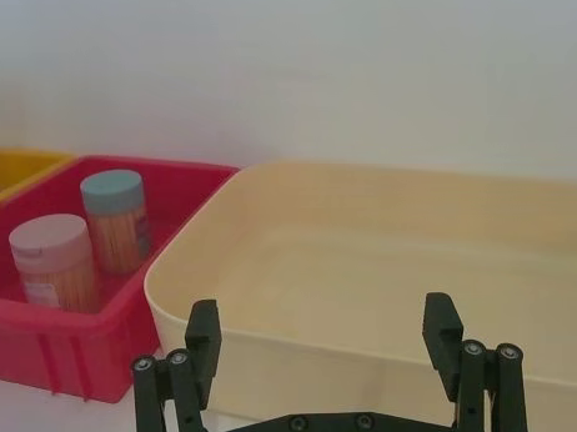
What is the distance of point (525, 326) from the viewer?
0.375m

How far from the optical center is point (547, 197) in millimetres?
426

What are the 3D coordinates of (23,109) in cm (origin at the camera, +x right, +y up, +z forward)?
(-28.5, 11.5, 52.8)

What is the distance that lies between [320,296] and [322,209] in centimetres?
10.1

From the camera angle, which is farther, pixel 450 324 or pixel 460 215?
pixel 460 215

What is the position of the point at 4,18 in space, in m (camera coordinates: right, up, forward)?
(-0.284, 0.198, 0.488)

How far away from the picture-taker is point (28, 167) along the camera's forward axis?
1.704ft

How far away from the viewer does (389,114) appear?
17.28 inches

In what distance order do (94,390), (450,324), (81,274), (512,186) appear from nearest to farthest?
(450,324), (94,390), (81,274), (512,186)

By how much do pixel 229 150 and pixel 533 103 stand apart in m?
0.281

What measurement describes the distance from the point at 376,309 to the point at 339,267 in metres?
0.063

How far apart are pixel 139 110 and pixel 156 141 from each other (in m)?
0.035

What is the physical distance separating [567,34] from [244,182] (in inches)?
11.63

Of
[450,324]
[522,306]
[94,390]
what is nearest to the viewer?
[450,324]

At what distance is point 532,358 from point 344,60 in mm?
281

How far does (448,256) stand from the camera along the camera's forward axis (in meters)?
0.458

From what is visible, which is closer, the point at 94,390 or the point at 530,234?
the point at 94,390

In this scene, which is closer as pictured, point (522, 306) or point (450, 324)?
point (450, 324)

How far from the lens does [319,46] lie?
42.8cm

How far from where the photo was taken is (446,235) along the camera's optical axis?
46.2cm

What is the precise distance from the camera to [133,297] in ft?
0.975

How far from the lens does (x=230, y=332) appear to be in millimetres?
253

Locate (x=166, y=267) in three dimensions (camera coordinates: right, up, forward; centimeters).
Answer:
(-8.0, -3.4, 32.6)
